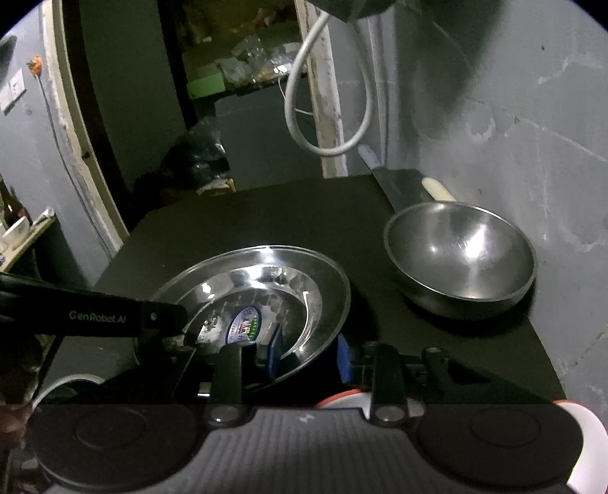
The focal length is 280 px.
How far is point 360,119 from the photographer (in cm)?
59.3

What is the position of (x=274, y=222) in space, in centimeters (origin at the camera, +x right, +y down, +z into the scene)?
(-4.4, -5.4, 35.9)

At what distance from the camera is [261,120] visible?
94.0 centimetres

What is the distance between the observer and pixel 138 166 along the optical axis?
1.420 m

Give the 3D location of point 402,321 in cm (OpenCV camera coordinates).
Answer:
(7.3, 4.5, 21.2)

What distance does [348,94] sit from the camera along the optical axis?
1.836ft

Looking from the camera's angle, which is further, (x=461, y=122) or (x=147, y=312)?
(x=461, y=122)

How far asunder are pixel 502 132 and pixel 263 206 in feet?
1.054

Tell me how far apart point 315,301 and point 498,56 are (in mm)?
259

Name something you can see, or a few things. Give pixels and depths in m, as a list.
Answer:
- grey wall (532, 132): 0.148 m
- steel bowl (460, 254): 0.223 m
- cream handle (437, 187): 0.331 m

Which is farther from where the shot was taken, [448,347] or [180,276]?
[180,276]

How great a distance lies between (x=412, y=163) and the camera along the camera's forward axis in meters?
0.447

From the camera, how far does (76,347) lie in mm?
228

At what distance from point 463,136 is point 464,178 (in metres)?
0.049

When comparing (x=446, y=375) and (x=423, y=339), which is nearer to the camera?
(x=446, y=375)

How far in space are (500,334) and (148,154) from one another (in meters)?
1.884

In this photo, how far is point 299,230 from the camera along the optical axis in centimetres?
33.3

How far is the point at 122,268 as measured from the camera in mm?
334
